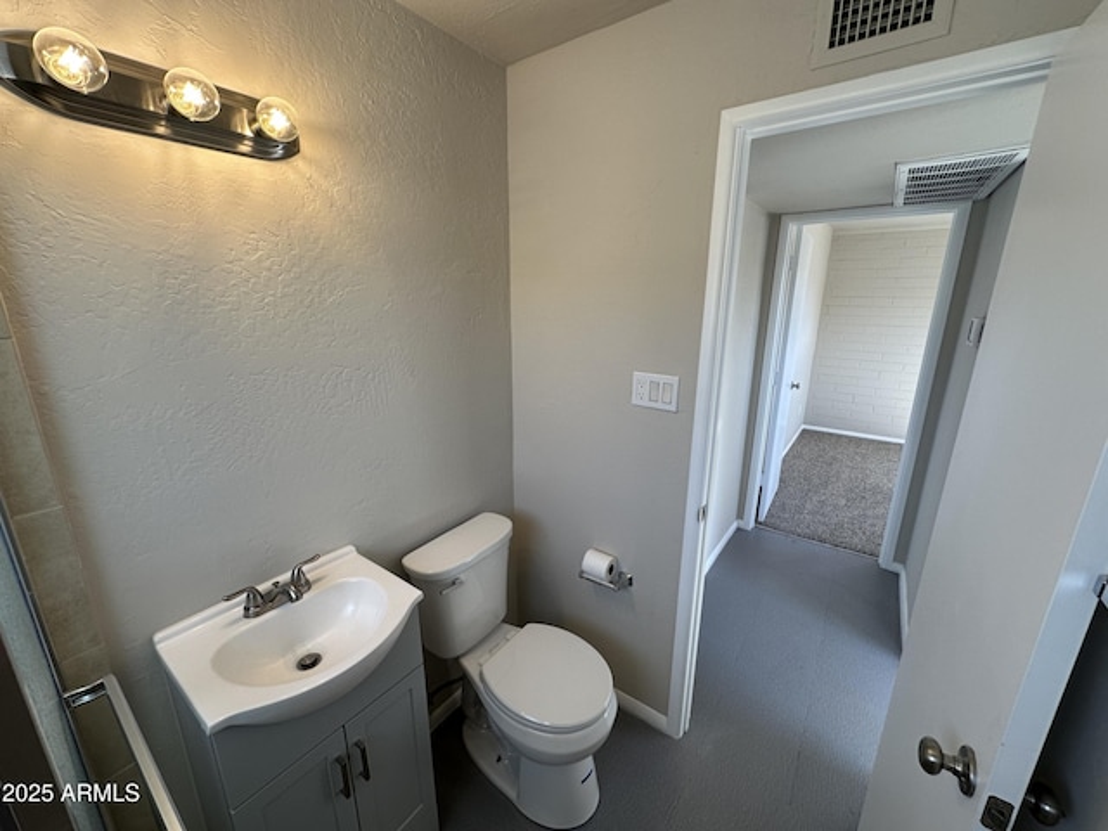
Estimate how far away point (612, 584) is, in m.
1.69
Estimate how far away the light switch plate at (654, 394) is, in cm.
144.5
